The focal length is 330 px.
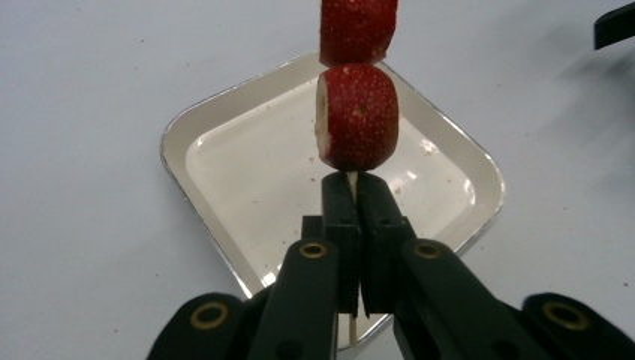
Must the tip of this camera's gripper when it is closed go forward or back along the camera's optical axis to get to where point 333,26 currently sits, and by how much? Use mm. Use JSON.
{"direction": "back", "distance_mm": 25}

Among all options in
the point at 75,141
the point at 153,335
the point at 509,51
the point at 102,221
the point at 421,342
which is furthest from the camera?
the point at 509,51

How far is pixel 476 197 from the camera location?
0.19 meters

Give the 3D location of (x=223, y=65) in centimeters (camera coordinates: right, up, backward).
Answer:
(-6.6, 8.1, -22.9)

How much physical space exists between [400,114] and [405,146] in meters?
0.03

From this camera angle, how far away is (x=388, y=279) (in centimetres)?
7.5

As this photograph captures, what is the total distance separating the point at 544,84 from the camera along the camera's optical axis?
250 millimetres

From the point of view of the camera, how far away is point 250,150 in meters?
0.19

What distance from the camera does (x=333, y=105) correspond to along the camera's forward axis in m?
0.08

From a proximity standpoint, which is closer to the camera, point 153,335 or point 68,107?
point 153,335

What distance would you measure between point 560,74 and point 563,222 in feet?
0.45

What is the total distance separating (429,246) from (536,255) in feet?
0.49

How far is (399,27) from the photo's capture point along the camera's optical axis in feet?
0.89

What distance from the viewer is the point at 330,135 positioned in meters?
0.09

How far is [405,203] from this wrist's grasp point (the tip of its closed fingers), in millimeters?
82

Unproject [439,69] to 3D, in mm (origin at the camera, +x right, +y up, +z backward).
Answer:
(93, 85, -248)

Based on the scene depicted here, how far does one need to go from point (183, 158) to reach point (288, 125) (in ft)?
0.21

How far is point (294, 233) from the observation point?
0.17 meters

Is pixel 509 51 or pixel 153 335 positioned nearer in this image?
pixel 153 335

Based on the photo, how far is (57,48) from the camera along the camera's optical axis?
0.22 metres

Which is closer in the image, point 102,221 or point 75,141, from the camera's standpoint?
point 102,221

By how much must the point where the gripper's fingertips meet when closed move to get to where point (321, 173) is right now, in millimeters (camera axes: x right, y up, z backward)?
(-8, 11, -75)

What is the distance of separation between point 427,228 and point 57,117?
0.748ft

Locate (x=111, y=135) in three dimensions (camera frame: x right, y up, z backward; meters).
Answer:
(-0.123, 0.026, -0.193)

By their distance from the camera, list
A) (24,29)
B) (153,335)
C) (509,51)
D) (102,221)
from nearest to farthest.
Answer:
(153,335)
(102,221)
(24,29)
(509,51)

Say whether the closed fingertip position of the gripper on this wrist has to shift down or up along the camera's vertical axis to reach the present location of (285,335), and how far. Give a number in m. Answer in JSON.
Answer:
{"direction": "down", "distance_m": 0.016}

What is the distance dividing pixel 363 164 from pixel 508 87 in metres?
0.21
